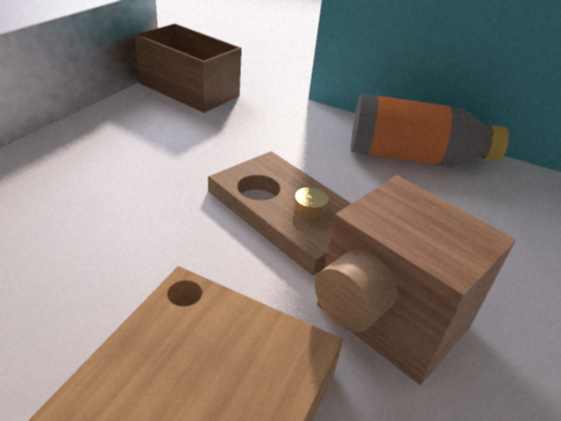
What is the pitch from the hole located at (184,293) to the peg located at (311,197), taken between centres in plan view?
Around 5.0 inches.
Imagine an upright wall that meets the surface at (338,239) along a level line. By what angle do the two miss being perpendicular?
Around 90°.
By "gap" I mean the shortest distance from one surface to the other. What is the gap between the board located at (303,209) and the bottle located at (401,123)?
Around 2.4 inches.
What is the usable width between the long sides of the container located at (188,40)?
Around 2.1 inches.
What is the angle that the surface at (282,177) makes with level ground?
Around 0°.
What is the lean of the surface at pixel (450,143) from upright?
Around 15°.
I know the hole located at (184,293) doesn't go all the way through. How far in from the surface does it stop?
Around 0.6 inches.
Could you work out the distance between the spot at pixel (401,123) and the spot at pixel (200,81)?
Around 7.6 inches.
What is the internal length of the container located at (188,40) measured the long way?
Around 3.6 inches.
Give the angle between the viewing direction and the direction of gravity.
Around 52°.
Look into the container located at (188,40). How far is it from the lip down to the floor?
Around 2.0 inches.
